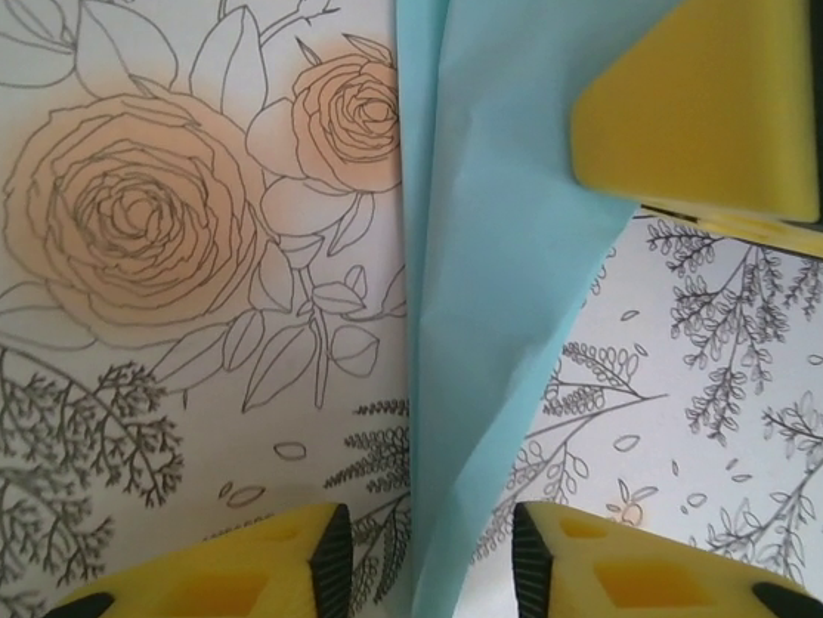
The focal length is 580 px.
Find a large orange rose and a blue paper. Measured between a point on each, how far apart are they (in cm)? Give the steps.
Large orange rose: pixel (132, 192), depth ≈ 9.3 cm
Blue paper: pixel (520, 240), depth ≈ 10.1 cm
Difference across the image ≈ 6.5 cm
Depth difference = 10.1 - 9.3 = 0.8 cm
Straight-line distance = √(difference across the image² + depth difference²) = √(6.5² + 0.8²) = 6.5 cm
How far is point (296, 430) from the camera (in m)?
0.100
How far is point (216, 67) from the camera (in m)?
0.098
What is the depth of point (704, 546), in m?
0.129
